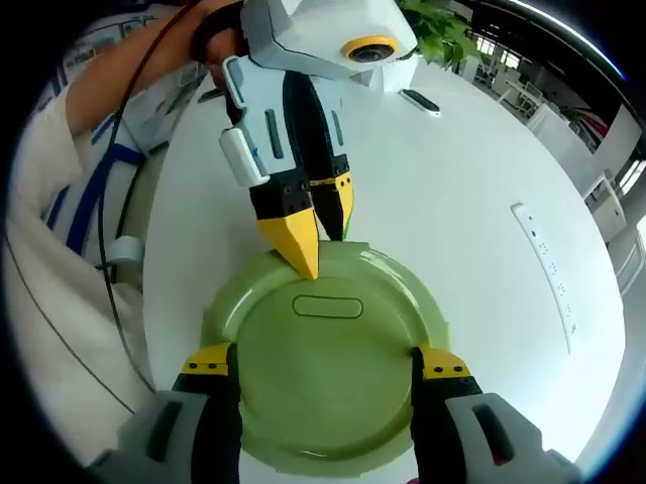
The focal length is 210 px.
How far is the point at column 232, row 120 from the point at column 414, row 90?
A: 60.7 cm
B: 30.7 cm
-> A
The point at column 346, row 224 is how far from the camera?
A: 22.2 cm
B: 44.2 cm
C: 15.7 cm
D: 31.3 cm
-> C
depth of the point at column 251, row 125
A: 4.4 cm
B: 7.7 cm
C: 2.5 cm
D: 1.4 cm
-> B
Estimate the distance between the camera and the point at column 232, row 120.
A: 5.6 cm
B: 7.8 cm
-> B
